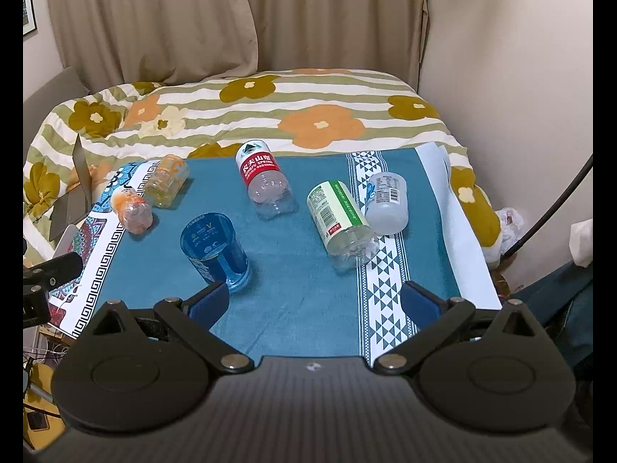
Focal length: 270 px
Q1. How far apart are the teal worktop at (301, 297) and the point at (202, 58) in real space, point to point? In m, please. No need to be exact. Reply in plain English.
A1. I'd say 1.44 metres.

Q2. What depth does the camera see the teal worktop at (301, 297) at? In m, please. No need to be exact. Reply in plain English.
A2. Looks like 0.32 metres.

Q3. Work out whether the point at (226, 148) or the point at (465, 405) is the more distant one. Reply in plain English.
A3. The point at (226, 148) is more distant.

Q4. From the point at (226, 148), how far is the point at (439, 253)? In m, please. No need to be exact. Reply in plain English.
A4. 0.72 metres or so.

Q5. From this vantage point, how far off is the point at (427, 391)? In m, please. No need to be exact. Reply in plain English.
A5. 0.04 metres.

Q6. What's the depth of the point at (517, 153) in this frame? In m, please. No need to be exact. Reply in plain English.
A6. About 0.63 metres.

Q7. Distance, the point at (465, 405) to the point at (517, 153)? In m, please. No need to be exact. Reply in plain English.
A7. Estimated: 0.91 metres.

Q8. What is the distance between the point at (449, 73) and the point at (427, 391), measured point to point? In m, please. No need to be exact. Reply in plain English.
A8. Roughly 1.29 metres in a straight line.

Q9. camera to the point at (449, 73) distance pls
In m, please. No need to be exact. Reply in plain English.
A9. About 0.92 metres from the camera.

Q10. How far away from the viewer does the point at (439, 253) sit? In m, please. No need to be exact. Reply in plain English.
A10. I'd estimate 0.35 metres.

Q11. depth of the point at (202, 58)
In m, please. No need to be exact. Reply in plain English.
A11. Depth: 1.16 metres.

